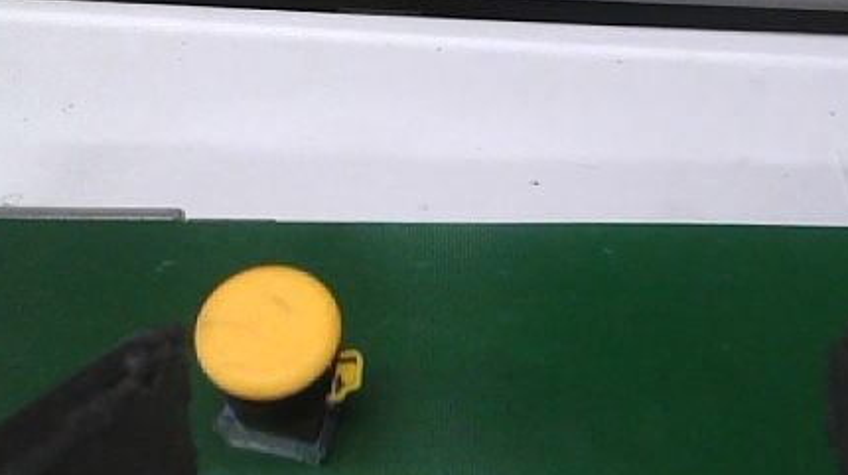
**Question:** Could you tell me the width of the yellow button?
**Answer:** 0.037 metres

